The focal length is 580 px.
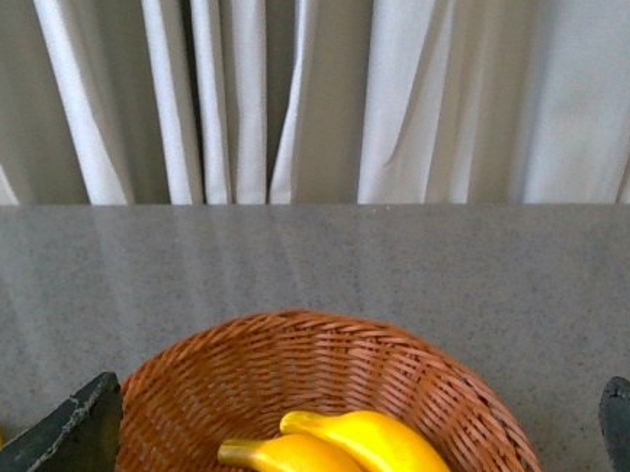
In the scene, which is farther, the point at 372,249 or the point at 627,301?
the point at 372,249

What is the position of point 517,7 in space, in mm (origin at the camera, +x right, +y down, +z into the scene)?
(185, -208, 536)

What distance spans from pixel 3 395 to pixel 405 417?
0.28m

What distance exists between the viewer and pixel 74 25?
1.815ft

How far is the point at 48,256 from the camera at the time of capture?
55.9cm

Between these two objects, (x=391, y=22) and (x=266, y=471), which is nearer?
(x=266, y=471)

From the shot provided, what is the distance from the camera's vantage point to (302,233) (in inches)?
23.22

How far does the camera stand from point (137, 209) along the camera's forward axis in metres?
0.64

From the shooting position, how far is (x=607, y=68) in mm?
540

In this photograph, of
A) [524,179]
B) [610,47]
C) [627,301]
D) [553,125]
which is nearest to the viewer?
[627,301]

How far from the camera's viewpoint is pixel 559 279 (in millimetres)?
516

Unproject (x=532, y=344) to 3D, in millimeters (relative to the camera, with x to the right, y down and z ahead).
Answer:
(168, 85, 444)

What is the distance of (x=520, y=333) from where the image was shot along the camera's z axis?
0.46m

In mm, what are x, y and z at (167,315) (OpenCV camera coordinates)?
(-124, 67, 482)

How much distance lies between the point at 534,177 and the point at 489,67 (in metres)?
0.14

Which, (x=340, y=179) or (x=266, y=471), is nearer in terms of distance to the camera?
(x=266, y=471)

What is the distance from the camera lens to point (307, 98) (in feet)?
1.86

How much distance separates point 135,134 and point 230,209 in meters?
0.13

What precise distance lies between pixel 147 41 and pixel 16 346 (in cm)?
30.4

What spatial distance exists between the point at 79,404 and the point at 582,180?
2.039 ft

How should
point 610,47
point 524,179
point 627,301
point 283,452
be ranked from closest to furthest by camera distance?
point 283,452 → point 627,301 → point 610,47 → point 524,179

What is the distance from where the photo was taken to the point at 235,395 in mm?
366

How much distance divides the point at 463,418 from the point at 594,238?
341 mm
